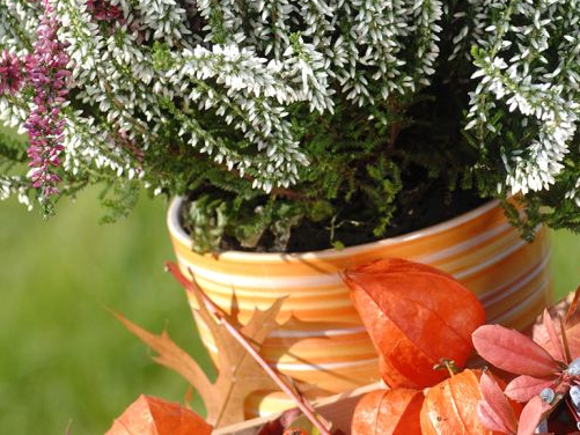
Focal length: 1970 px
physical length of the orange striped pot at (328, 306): 12.1 centimeters
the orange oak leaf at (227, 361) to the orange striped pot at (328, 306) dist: 4.0 centimeters
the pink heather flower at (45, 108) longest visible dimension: 6.2 centimeters
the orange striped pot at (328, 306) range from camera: 65.9 centimeters
